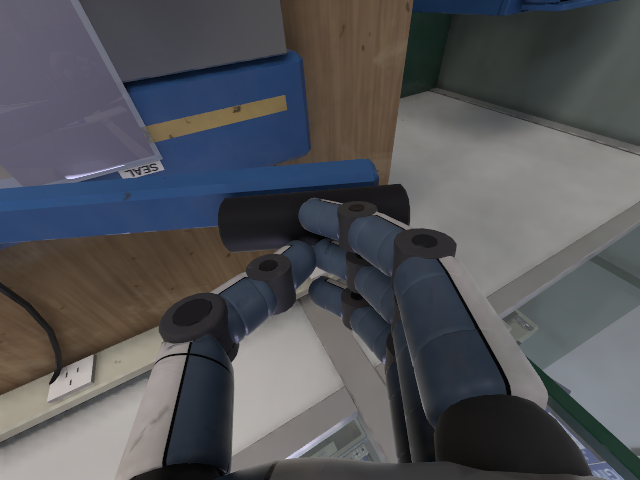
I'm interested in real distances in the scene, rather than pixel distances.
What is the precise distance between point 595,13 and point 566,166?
0.55 meters

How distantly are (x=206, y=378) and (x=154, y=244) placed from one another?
39.4 cm

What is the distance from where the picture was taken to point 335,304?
0.425 ft

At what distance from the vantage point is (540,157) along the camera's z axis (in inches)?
36.51

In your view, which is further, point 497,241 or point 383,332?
point 497,241

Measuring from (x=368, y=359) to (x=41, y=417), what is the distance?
1.727 feet

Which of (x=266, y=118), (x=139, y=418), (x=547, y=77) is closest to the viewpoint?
(x=139, y=418)

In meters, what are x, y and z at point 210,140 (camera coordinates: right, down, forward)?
(-0.121, -0.110, 0.288)

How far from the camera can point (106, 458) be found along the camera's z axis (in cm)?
39.7

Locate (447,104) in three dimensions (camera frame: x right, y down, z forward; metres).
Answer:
(0.662, -0.704, 1.354)

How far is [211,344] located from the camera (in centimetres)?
7.8

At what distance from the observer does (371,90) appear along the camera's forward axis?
16.15 inches

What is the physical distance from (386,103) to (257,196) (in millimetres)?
388

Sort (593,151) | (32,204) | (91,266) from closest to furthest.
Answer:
(32,204)
(91,266)
(593,151)

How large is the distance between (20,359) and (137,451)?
0.57 m

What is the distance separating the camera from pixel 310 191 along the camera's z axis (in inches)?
5.63

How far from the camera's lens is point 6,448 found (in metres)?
0.41

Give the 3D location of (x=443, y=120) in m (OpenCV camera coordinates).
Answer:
(0.574, -0.556, 1.212)

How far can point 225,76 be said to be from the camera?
0.850ft

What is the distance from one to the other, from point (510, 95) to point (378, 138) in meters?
1.19

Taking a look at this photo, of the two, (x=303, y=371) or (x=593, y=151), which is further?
(x=593, y=151)

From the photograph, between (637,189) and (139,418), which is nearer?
(139,418)

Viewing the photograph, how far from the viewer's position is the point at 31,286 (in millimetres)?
348
